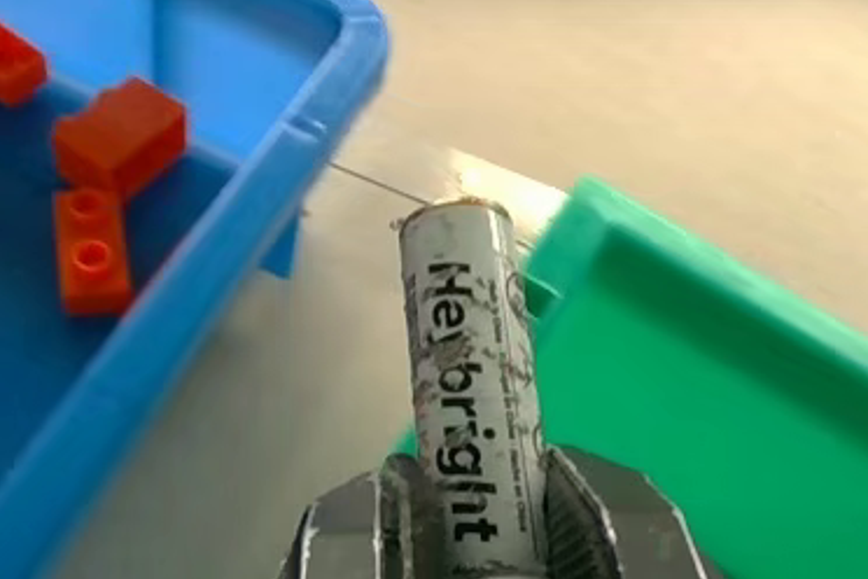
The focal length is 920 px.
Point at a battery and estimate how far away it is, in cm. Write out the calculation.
Location: (463, 400)
Endpoints: (415, 415), (538, 400)
Size in the image = sqrt((538 - 415)**2 + (415 - 400)**2) = 124 px
Actual size ~ 1.3 cm
Depth = focal length * actual size / size in the image = 920 * 1.3 / 124 = 9.6 cm
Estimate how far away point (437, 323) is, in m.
0.102
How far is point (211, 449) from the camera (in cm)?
19.9
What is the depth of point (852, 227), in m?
0.274
